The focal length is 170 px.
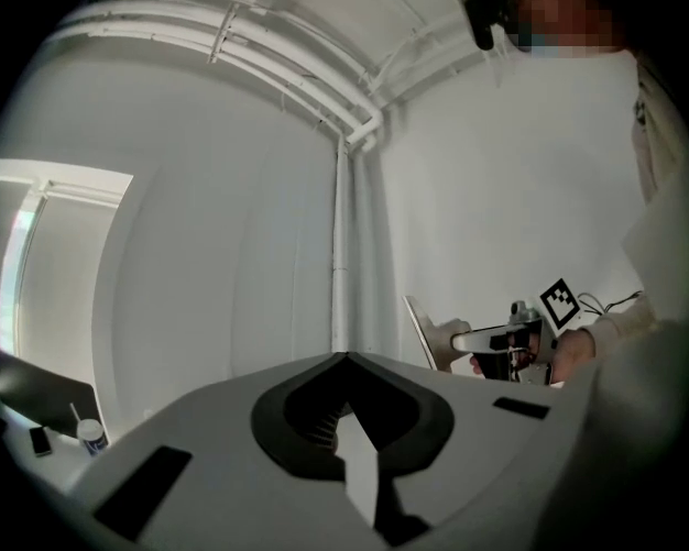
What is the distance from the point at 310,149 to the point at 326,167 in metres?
0.188

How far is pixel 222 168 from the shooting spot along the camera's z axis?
0.645 meters

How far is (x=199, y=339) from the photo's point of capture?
50.7cm

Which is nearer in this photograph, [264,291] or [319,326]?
[264,291]

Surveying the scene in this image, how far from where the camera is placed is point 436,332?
0.774ft

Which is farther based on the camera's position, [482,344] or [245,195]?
[245,195]

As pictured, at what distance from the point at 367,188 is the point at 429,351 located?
1386 mm

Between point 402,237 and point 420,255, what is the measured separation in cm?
21.4

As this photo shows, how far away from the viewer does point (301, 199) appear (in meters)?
0.940

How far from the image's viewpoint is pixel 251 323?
2.168 feet

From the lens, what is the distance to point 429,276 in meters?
1.041

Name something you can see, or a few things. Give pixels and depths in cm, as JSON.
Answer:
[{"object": "board", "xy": [423, 333], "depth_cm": 23.7}]

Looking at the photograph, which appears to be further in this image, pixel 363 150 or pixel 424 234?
pixel 363 150

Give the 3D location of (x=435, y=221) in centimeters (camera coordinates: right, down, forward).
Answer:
(64.0, -38.1, 105.6)

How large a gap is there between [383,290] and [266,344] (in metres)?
0.839

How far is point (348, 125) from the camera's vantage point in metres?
1.213

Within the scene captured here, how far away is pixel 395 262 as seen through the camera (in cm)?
122.0

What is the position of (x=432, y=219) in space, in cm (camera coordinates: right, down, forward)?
(62.6, -40.2, 107.4)
